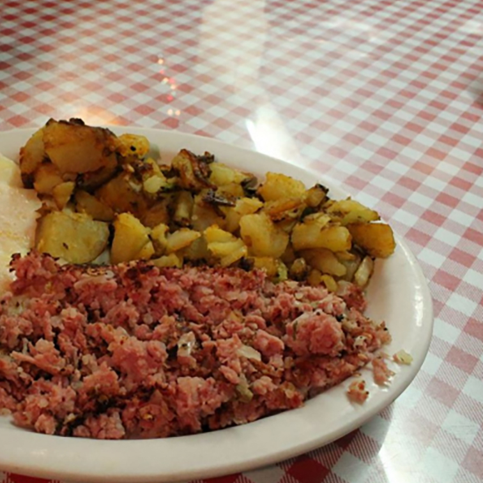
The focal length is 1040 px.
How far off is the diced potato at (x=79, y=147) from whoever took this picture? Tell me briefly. Around 21.1 inches.
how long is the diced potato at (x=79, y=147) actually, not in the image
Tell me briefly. Probably 1.6 inches.
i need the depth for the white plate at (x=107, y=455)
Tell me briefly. 16.0 inches from the camera.
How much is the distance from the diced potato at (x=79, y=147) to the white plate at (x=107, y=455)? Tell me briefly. About 7.3 inches, straight-line.
